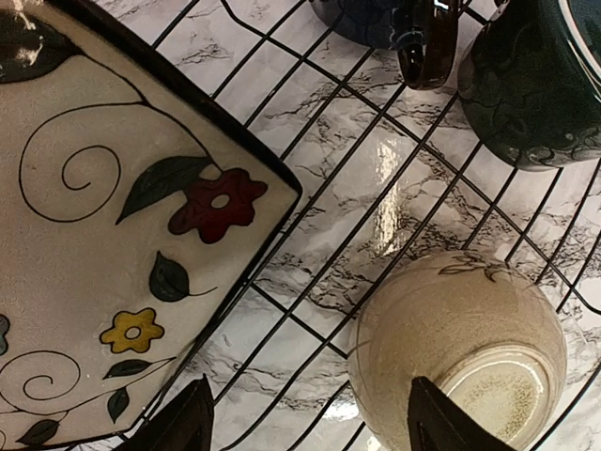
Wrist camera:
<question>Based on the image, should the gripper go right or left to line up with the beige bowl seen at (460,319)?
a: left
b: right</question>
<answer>b</answer>
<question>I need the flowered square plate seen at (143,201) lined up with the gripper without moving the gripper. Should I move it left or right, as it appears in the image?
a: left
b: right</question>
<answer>b</answer>
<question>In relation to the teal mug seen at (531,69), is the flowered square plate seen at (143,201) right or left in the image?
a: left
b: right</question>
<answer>a</answer>
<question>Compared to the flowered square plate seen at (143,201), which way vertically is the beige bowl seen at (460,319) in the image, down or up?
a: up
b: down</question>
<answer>b</answer>
